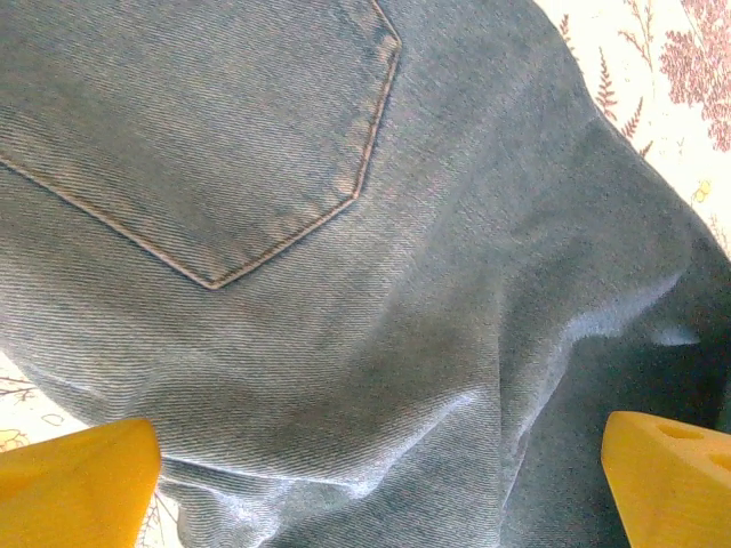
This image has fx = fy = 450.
> Pushing the back pocket seen at (209, 126) in a straight line until it touches the denim seen at (346, 240): which way does the back pocket seen at (209, 126) travel in the camera's view, right or left?
right
> From the camera's view, does putting your hand on the left side of the back pocket seen at (209, 126) and pushing move the back pocket seen at (209, 126) toward the denim seen at (346, 240)?
yes
